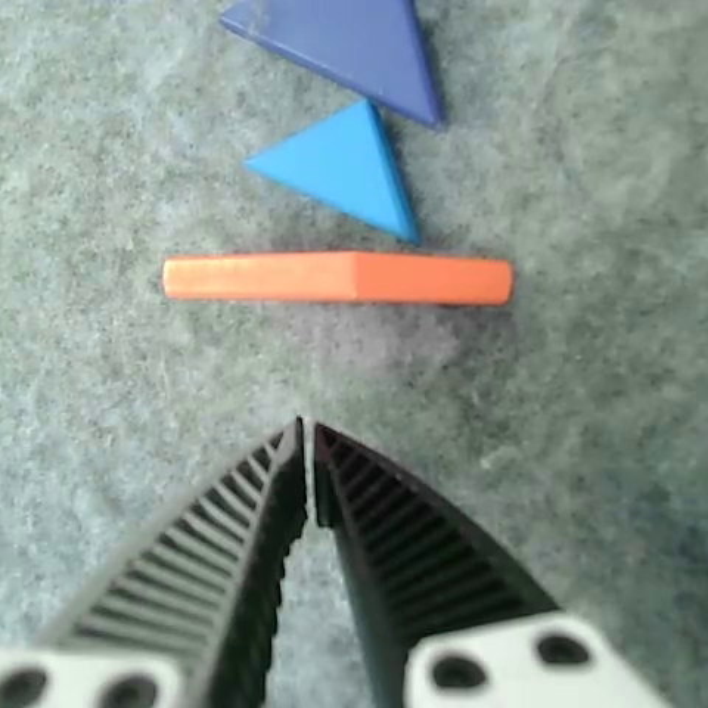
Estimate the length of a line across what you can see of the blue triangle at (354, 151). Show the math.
True size: about 2.6 cm
Edges: (330, 205), (375, 107)
Size in the image = sqrt((375 - 330)^2 + (205 - 107)^2) = 108 px
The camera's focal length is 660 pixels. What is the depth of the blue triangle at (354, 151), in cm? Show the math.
Depth = focal length * true size / size in the image = 660 * 2.6 / 108 = 15.9 cm
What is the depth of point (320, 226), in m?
0.18
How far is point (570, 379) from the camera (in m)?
0.15
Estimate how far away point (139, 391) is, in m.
0.20
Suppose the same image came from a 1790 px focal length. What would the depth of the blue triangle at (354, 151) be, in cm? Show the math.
Depth = focal length * true size / size in the image = 1790 * 2.6 / 108 = 43.1 cm
